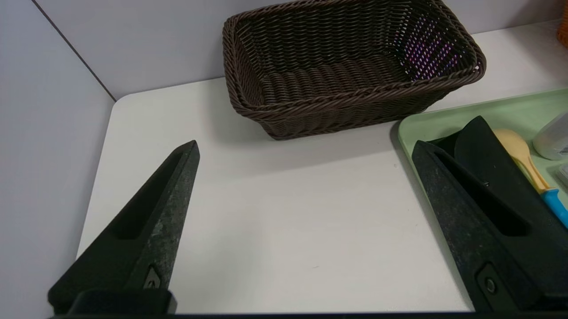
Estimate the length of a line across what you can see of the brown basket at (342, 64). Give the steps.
Real span ≈ 29.2 cm
Opposite edges: (226, 81), (472, 40)
Apparent span = √((472 − 226)² + (81 − 40)²) = 249 px
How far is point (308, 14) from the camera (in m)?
0.411
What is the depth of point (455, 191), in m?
0.090
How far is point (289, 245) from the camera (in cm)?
32.7
